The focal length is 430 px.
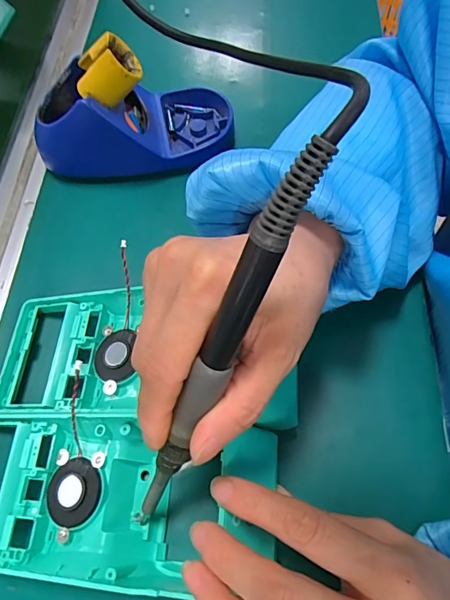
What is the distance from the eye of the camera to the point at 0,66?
1.481 feet

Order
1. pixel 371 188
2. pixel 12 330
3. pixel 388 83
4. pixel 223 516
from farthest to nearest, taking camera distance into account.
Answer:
pixel 12 330 > pixel 388 83 > pixel 371 188 > pixel 223 516

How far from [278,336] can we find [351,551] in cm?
9.0

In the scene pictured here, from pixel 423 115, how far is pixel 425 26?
4.8 cm

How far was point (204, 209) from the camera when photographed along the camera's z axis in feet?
0.773

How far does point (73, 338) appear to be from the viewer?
0.284m

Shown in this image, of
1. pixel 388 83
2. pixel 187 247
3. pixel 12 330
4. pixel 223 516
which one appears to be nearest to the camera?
pixel 187 247

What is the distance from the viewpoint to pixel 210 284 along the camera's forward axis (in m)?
0.160

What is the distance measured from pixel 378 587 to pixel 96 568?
13.4 cm

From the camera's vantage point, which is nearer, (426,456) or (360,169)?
(360,169)

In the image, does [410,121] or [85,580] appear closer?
[85,580]

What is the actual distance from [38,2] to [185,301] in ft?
1.788

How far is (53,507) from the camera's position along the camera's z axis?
0.239m

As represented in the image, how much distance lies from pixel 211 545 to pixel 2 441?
6.46 inches

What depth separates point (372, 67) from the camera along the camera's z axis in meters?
0.276

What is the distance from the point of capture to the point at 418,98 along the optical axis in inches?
10.37

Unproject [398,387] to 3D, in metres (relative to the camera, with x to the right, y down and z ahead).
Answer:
(0.113, 0.057, 0.283)

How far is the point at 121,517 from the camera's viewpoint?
240 mm

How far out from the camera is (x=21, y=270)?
0.330m

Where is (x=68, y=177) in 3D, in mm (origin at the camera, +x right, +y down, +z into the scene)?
(-130, -102, 360)

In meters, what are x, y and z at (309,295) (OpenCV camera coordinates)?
(0.037, -0.002, 0.190)

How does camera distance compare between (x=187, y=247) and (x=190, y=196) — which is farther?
(x=190, y=196)
